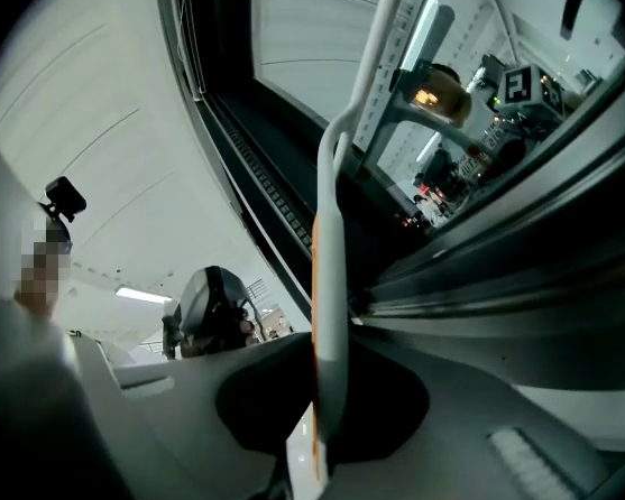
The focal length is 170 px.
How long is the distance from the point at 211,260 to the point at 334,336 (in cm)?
356.3

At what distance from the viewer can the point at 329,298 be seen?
81mm

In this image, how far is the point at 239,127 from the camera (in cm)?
30.1

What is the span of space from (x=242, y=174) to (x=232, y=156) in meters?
0.060

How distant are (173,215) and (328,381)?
8.018 ft

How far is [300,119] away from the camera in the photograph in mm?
311

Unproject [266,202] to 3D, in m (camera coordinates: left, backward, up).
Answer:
(0.076, -0.271, 0.078)

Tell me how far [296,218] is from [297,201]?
0.090 ft

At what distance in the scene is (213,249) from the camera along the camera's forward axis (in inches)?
111.76

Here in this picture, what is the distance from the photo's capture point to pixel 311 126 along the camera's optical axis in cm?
30.3

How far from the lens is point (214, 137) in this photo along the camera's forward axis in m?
0.336

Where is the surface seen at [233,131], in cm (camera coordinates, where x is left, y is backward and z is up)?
(16.7, -29.8, 24.4)

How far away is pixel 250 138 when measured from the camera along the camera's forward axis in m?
0.288

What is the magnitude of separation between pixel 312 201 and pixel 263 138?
17.6 cm

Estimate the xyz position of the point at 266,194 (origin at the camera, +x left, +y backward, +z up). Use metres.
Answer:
(0.074, -0.260, 0.088)

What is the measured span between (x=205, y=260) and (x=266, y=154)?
330.6cm

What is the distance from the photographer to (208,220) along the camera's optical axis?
2212 mm

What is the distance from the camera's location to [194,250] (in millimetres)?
2525
